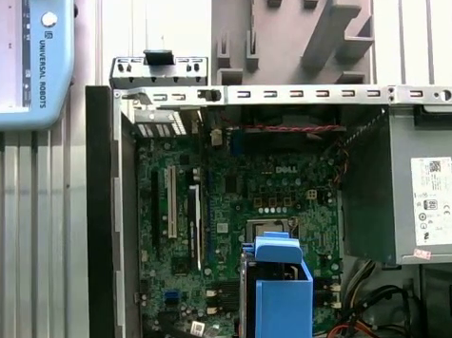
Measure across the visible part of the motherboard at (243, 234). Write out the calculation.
Physical span ≈ 24.3 cm
Endpoints: (140, 237), (339, 232)
Apparent span = √((339 − 140)² + (237 − 232)²) = 199 px
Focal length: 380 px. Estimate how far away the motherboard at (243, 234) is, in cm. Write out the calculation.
Depth = focal length × physical span / apparent span = 380 × 24.3 / 199 = 46.4 cm
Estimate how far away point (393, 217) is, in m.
0.331
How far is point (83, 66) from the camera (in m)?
0.473
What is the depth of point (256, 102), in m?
0.309
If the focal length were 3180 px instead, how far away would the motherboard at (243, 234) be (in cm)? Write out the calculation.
Depth = focal length × physical span / apparent span = 3180 × 24.3 / 199 = 388.3 cm
